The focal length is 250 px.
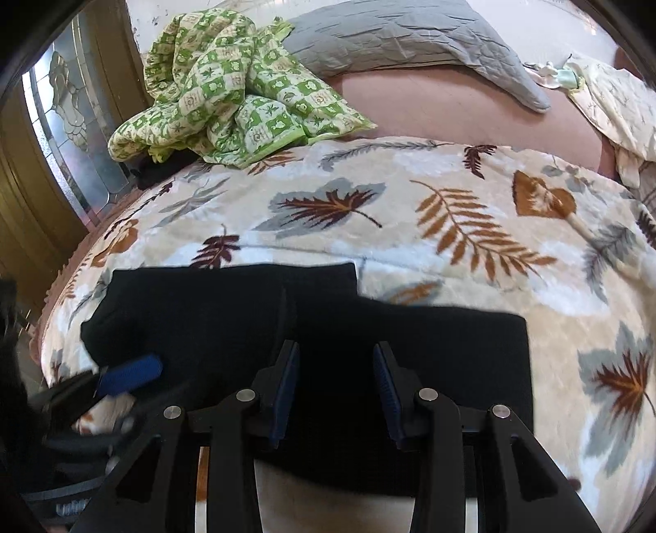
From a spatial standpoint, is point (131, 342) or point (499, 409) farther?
point (131, 342)

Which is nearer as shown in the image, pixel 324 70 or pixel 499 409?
pixel 499 409

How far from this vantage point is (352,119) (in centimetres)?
38.7

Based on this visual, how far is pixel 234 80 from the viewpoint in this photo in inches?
12.93

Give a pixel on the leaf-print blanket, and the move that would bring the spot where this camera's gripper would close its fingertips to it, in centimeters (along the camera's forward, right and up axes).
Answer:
(409, 212), offset (13.4, 8.2, 11.3)

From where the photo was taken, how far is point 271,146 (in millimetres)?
396

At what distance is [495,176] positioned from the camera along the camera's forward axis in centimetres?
29.5

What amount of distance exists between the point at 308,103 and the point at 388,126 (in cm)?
17.5

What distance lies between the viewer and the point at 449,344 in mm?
139

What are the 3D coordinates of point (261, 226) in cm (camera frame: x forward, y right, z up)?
(28.4, -8.6, 6.6)

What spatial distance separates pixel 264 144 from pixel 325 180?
16.6 cm

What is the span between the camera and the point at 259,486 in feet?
0.371

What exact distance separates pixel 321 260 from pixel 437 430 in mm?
186

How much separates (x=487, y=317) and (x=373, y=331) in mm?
80

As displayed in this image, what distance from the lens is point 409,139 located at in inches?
16.38

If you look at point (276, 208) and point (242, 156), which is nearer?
point (276, 208)

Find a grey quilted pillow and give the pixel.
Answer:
(402,37)

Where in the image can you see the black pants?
(312, 327)

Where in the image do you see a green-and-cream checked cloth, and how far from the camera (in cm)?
(230, 86), 32.9 cm

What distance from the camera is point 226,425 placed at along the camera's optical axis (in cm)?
6.2

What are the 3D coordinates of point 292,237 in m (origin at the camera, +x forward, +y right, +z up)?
(0.249, -0.042, 0.045)
